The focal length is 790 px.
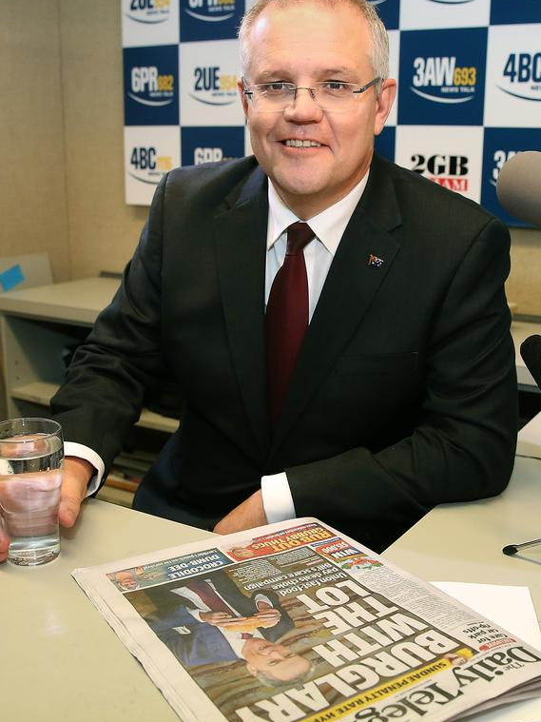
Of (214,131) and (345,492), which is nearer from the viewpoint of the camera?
(345,492)

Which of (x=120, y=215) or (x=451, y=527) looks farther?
(x=120, y=215)

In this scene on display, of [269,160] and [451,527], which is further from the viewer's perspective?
[269,160]

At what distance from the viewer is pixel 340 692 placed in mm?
634

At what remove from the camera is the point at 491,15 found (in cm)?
222

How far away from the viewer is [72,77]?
121 inches

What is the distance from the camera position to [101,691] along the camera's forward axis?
67 cm

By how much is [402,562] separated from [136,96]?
2.41 meters

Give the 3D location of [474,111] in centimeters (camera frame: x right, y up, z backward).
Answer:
(60, 73, -230)

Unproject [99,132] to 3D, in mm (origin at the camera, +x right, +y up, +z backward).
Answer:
(-667, 890, -3063)

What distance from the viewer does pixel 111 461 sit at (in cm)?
120

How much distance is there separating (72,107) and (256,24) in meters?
2.01

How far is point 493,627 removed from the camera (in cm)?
75

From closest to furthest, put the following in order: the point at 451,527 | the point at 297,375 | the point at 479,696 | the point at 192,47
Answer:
the point at 479,696 → the point at 451,527 → the point at 297,375 → the point at 192,47

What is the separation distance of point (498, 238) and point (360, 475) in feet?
1.49

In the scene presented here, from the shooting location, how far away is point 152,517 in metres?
1.00

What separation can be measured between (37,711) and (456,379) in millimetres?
793

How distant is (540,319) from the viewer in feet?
7.63

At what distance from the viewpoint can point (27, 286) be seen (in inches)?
119

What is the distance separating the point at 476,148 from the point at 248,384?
1.35m

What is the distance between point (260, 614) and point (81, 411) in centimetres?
58

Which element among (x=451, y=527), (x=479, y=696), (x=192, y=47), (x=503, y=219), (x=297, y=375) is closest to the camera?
(x=479, y=696)

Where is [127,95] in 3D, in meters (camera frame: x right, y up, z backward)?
(-0.53, 0.99, -2.92)
